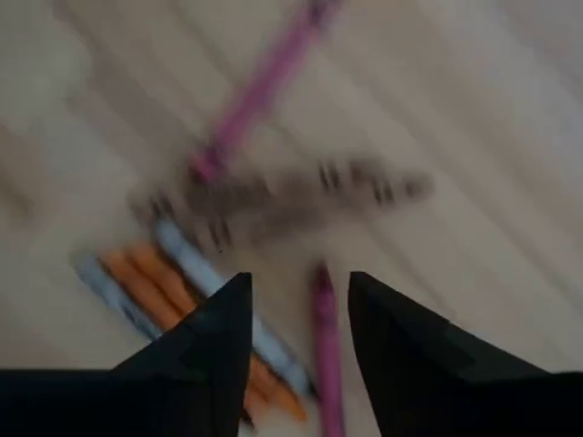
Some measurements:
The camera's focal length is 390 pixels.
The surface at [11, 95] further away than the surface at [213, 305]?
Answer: yes
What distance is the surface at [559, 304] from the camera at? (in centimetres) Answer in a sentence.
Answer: Relative to the camera, the surface at [559, 304] sits at a depth of 16.5 cm.
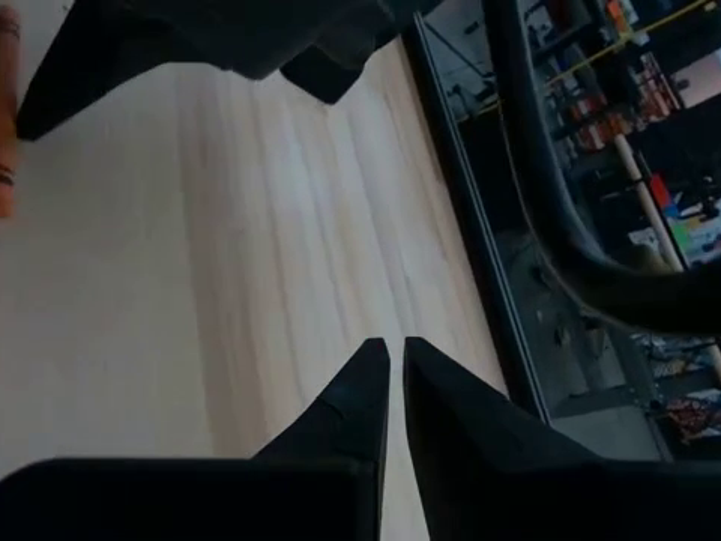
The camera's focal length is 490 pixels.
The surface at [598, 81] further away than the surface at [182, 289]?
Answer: yes
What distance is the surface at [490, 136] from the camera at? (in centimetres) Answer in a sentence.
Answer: Relative to the camera, the surface at [490, 136] sits at a depth of 230.8 cm.
